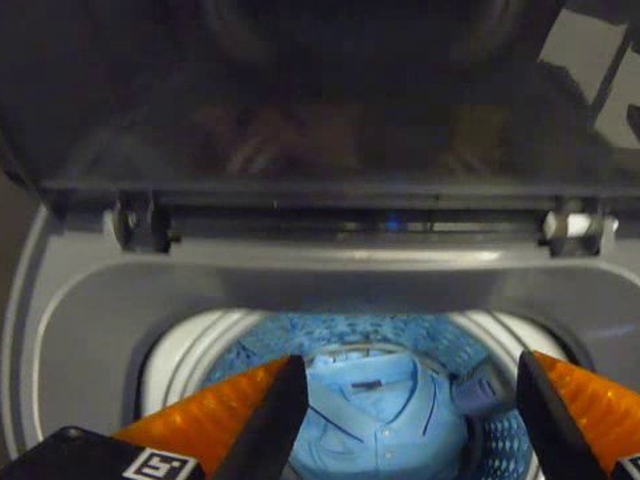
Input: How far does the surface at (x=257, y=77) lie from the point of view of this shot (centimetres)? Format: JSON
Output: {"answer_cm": 14.5}
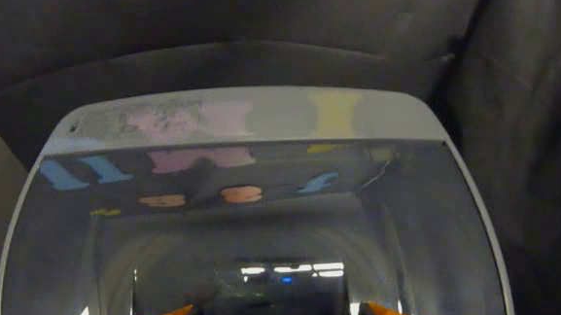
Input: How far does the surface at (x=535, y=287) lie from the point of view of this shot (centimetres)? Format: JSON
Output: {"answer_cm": 50.7}
